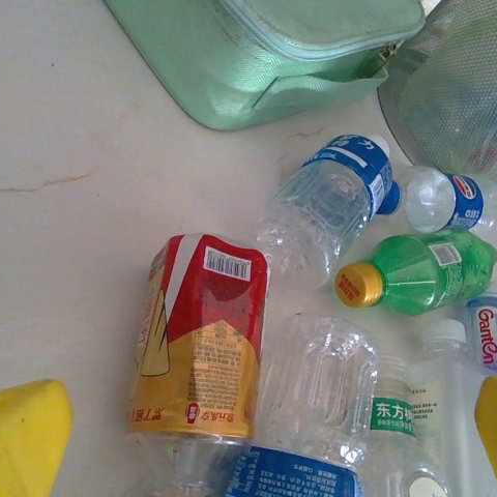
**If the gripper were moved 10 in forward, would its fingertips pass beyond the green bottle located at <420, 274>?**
Yes.

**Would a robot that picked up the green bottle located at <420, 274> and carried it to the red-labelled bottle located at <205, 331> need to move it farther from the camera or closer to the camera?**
Closer.

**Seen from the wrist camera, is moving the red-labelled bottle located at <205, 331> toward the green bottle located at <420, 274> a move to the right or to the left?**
Right.

